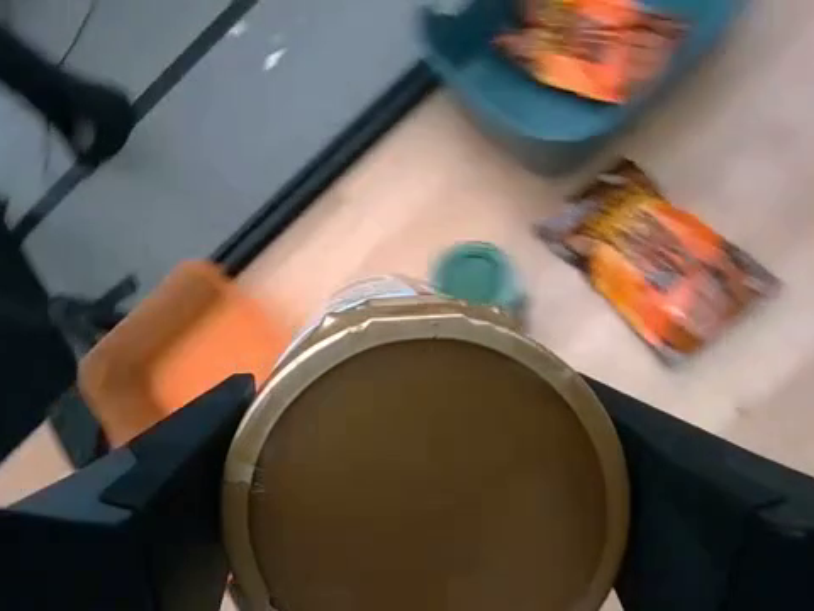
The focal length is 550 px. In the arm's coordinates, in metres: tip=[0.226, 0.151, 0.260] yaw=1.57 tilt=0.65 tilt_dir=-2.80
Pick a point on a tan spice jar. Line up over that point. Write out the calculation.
Tan spice jar: at (426, 450)
Spot straight below the gripper: (400, 406)
Error right in the image ~ 0.008 m
Error up in the image ~ -0.009 m
Image right, in the arm's axes = (cos(yaw), sin(yaw)) = (cos(1.57), sin(1.57)) = (0.001, 1.000)
Image up, in the arm's axes = (-sin(yaw), cos(yaw)) = (-1.000, 0.001)
Move = error right * image right + error up * image up = 0.008 * (0.001, 1.000) + (-0.009) * (-1.000, 0.001) = (0.009, 0.008) m
Target = tip + move = (0.226, 0.151) + (0.009, 0.008) = (0.235, 0.159) m
Length of the move = sqrt(0.009**2 + 0.008**2) = 0.012 m
Lined up before moving (within 0.02 m)? 0.012 < 0.02, so yes
